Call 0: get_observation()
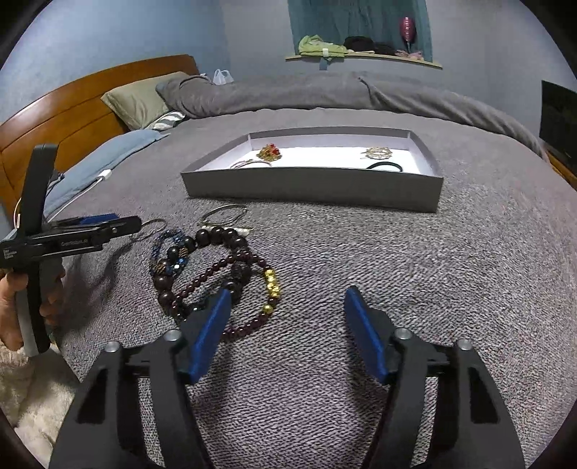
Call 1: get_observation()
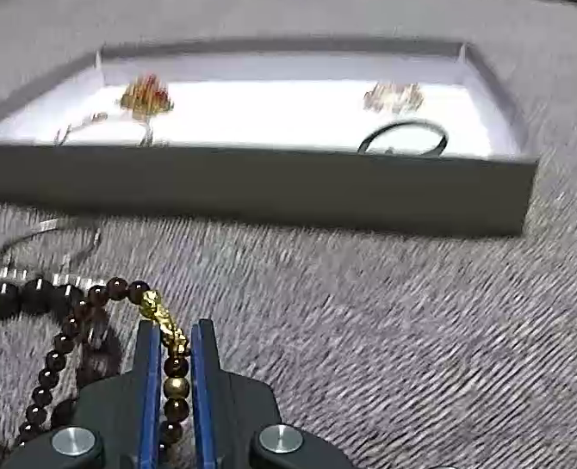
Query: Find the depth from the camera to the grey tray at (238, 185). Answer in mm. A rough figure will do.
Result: 223mm
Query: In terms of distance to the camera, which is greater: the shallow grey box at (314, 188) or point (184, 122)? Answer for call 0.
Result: Point (184, 122)
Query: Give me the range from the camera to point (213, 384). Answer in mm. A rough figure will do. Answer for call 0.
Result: 105mm
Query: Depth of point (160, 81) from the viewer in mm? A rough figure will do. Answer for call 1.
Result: 398mm
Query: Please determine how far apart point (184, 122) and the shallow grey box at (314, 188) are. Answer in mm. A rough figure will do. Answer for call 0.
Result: 1116mm
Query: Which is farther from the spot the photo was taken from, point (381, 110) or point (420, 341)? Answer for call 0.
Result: Point (381, 110)
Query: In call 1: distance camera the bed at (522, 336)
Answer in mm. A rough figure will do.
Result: 167mm
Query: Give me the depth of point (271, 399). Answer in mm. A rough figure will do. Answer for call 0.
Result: 97mm
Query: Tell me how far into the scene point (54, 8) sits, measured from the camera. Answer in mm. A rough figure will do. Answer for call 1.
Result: 716mm
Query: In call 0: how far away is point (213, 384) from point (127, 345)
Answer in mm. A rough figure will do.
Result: 76mm
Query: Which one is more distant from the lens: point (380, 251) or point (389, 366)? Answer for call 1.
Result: Point (380, 251)
